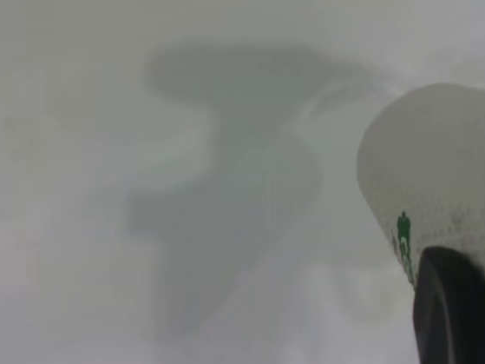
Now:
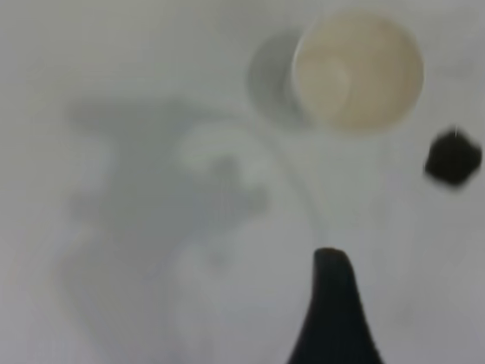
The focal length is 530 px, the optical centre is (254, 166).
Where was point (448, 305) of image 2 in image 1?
out of view
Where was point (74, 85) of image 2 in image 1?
[18, 123]
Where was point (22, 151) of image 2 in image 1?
out of view
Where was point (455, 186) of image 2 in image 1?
out of view
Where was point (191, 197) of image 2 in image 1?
[177, 307]
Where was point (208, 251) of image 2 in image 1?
out of view
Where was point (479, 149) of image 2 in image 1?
out of view
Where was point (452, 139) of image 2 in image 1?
out of view
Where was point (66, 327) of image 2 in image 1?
out of view
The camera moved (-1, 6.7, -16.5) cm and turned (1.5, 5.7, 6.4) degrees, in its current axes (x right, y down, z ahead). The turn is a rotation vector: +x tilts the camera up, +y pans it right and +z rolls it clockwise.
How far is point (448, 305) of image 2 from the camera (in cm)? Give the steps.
Match in image 1: out of view, so can't triangulate
Estimated depth ≈ 49.8 cm
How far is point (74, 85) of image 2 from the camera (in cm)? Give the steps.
Match in image 1: (18, 123)
Lens distortion: small
With the camera's turn undone = (18, 123) rotated by (-1.5, -5.7, -6.4) degrees = (-51, 166)
Shift in x = -51 - 74 = -125 px
Pixels from centre = -51 - 254 = -305 px
Depth = (focal length · move right - pixels from centre · move ahead) / shift = (530 · (-1) - (-305) · (-16.5)) / (-125) = (-530 - 5032.5) / (-125) = -5562.5 / (-125) = 44.5 cm
